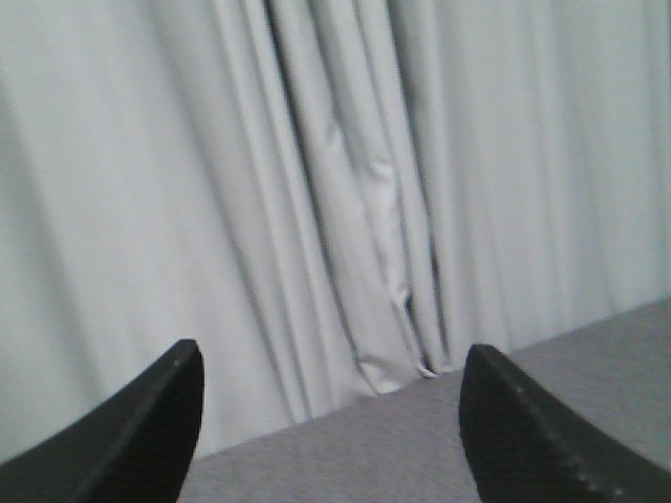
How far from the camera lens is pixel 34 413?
56.8cm

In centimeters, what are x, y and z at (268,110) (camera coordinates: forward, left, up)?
(57.4, 7.5, 13.3)

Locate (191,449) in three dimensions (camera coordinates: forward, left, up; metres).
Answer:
(0.107, 0.030, -0.045)

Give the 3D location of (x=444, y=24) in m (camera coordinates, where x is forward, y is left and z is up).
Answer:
(0.628, -0.130, 0.249)

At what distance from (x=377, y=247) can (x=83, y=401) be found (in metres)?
0.39

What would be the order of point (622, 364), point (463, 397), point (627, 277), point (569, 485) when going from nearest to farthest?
point (569, 485), point (463, 397), point (622, 364), point (627, 277)

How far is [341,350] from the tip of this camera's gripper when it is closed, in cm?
56.4

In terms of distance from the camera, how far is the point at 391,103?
0.61 m

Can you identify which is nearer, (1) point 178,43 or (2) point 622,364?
(1) point 178,43

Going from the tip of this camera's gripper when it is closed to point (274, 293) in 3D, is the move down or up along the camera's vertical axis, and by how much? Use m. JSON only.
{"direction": "down", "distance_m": 0.046}

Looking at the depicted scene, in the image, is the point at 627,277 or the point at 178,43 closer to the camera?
the point at 178,43

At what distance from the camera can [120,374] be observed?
62.3cm

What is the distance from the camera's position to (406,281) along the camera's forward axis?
0.67 metres

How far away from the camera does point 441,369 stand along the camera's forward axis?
72.8 cm

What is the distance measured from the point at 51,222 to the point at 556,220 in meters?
0.66

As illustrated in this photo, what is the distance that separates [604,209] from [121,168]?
2.280 ft

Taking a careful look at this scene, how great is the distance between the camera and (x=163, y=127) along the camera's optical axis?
1.798ft

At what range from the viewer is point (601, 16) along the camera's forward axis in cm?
73.3

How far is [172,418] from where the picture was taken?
9.4 centimetres

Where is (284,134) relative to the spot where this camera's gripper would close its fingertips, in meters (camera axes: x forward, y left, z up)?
(0.461, 0.057, 0.140)

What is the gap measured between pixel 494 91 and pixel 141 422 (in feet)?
2.37

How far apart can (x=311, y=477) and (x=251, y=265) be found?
249 millimetres

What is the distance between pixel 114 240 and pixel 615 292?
751mm

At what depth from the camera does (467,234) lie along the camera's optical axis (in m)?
0.73

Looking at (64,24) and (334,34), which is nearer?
(64,24)

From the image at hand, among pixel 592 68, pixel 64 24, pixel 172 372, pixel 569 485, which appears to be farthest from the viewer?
pixel 592 68

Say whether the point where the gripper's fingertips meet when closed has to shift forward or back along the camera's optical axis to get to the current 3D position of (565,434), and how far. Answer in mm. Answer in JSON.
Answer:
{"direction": "back", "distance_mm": 37}
